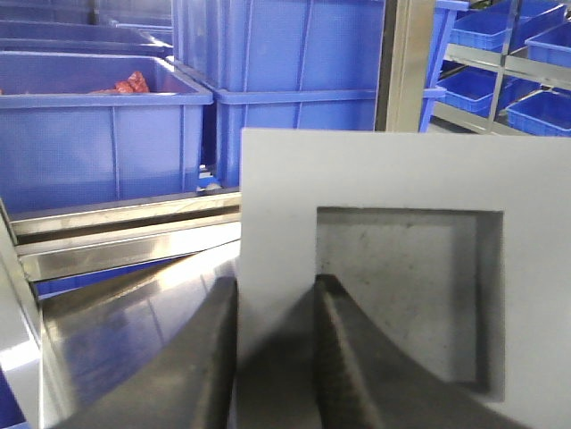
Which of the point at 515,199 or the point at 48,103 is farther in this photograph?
the point at 48,103

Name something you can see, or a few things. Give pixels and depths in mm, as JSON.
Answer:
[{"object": "blue bin", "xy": [294, 88], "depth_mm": 735}]

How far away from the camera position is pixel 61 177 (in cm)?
62.3

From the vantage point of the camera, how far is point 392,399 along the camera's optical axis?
6.7 centimetres

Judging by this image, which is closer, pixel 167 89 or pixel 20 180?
pixel 20 180

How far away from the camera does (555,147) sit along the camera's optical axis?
11.6 centimetres

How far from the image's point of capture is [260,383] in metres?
0.116

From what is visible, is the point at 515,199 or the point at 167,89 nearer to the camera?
the point at 515,199

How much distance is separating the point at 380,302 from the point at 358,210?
0.089 ft

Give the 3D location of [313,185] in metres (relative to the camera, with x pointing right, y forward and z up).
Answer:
(0.010, 0.117, 0.003)

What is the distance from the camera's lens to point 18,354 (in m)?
0.578

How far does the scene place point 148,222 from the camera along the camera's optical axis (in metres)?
0.657

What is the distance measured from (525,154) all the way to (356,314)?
0.206 feet

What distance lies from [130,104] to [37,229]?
207mm

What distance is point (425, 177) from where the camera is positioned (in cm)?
11.5

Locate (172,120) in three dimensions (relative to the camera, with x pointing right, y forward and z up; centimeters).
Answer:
(-15.4, 66.5, 11.3)

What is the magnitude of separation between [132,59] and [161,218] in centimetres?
41.6

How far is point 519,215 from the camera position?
0.115 m
